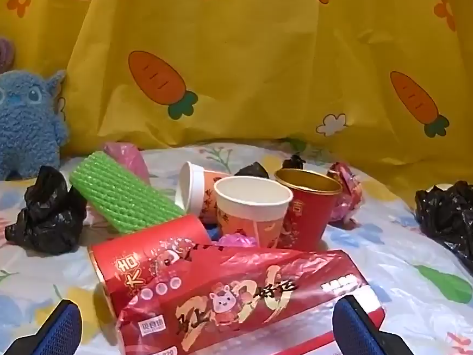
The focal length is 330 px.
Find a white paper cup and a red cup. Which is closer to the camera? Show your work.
White paper cup: pixel (252, 204), depth ~ 27.4 cm
Red cup: pixel (125, 263), depth ~ 20.9 cm
Compare the depths: 20.9 < 27.4
Closer to the camera: red cup
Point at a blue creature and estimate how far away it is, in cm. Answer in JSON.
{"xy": [16, 131], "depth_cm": 46.1}
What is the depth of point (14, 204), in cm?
41.4
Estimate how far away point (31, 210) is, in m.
0.290
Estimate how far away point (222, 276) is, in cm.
19.5
